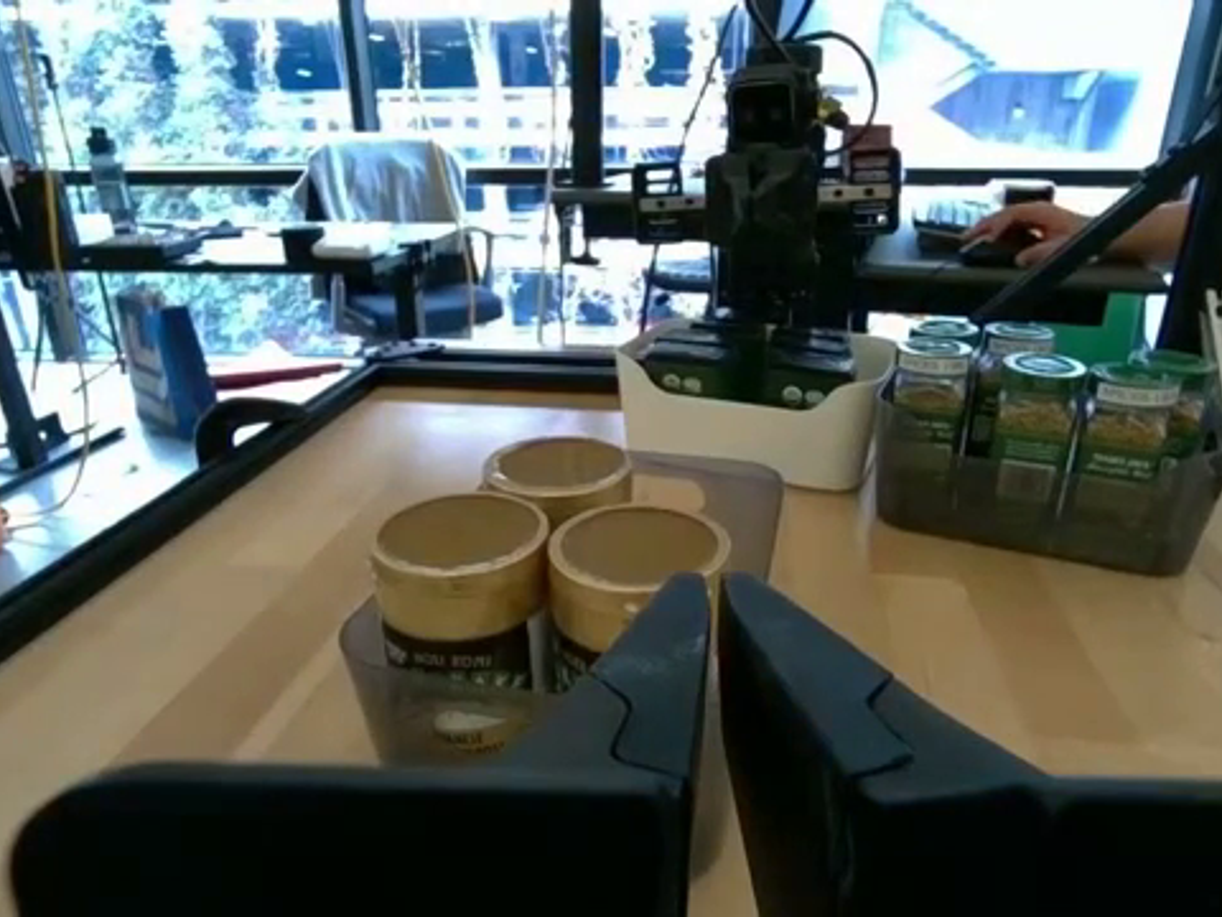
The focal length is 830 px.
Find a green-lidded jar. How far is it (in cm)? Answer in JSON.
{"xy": [1045, 378], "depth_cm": 46.0}
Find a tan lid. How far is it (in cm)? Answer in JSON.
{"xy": [456, 556], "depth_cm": 27.7}
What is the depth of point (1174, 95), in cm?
250.3
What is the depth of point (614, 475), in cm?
31.0
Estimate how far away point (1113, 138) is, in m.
2.57
